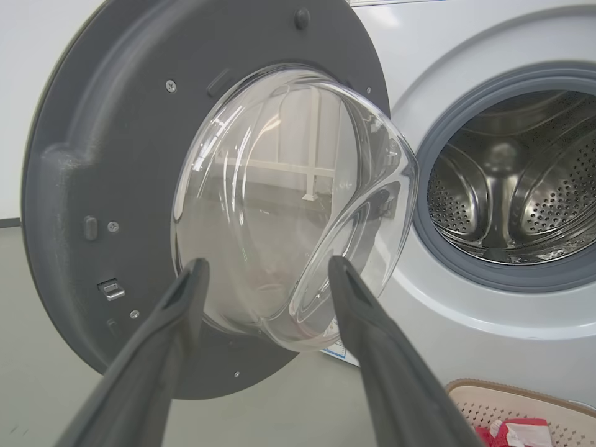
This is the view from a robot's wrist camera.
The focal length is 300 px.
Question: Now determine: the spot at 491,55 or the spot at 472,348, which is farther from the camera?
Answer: spot at 472,348

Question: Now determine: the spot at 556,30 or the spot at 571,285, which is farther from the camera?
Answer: spot at 571,285

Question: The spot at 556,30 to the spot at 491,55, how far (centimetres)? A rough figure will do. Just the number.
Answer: 8

